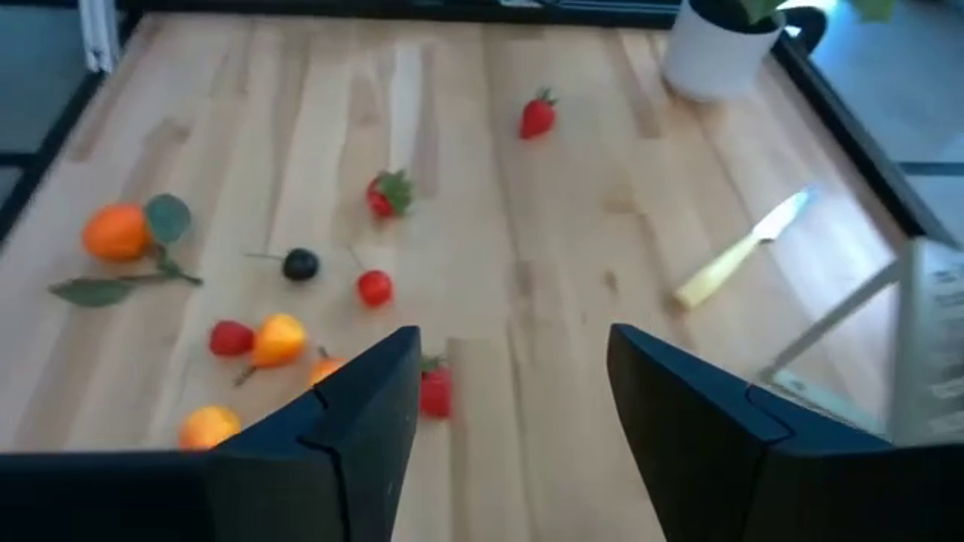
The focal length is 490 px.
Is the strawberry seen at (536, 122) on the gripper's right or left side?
Pretty sure it's right.
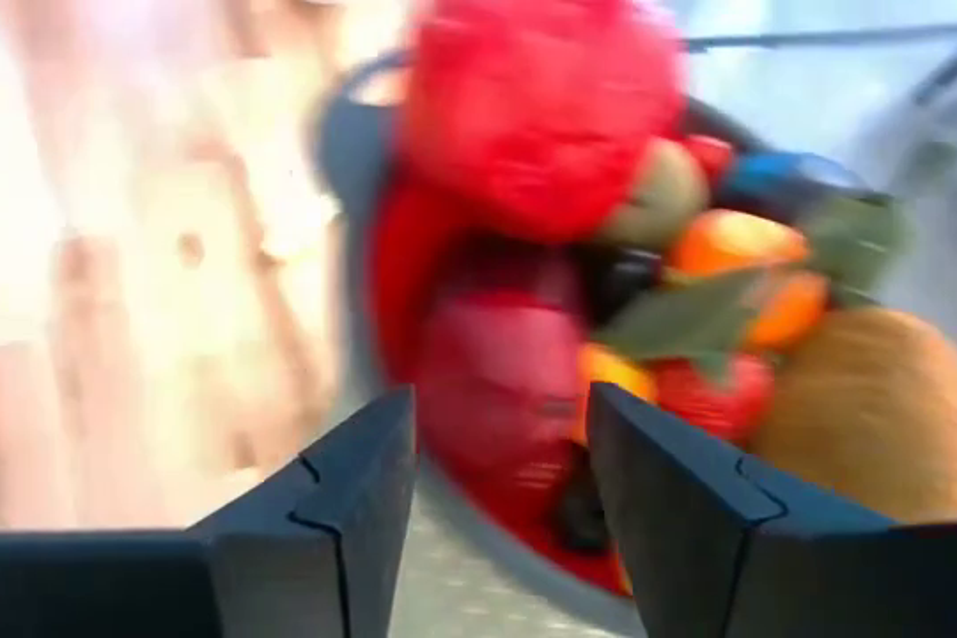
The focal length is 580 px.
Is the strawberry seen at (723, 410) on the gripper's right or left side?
Pretty sure it's right.
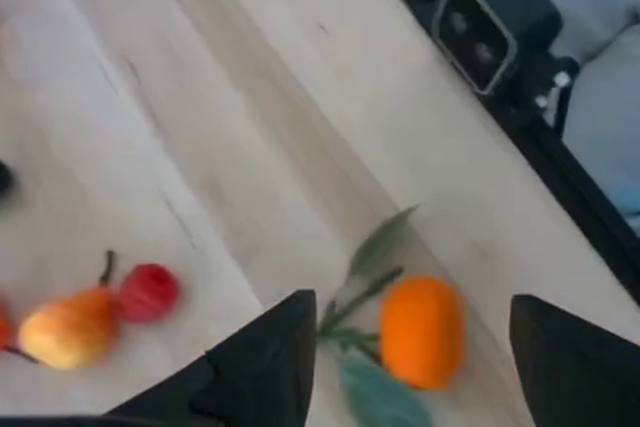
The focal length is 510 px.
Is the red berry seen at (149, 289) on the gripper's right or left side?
Pretty sure it's left.
